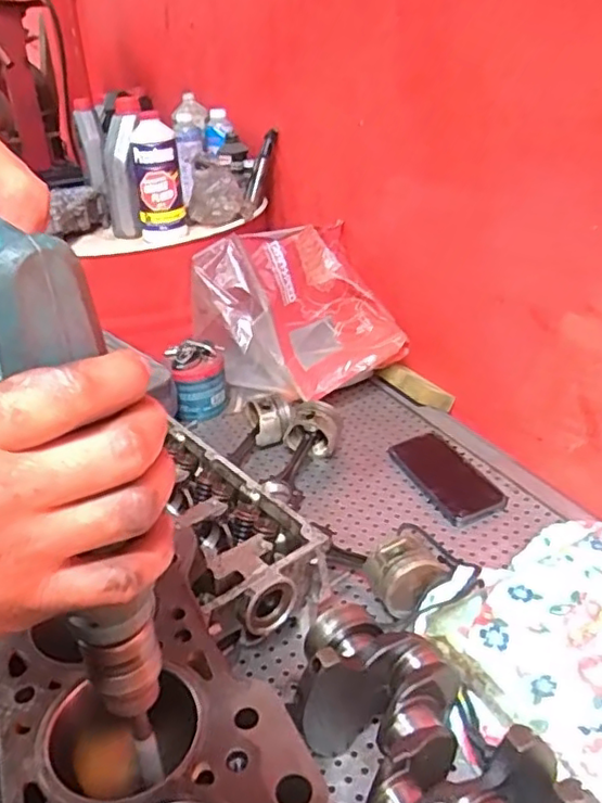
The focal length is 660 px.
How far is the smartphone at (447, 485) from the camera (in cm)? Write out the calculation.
Opposite edges: (403, 441), (486, 516)
Actual size across the line of sight ≈ 14.8 cm
Size in the image = √((486 − 403)² + (516 − 441)²) = 112 px
Distance = focal length × actual size / size in the image = 660 × 14.8 / 112 = 87.2 cm
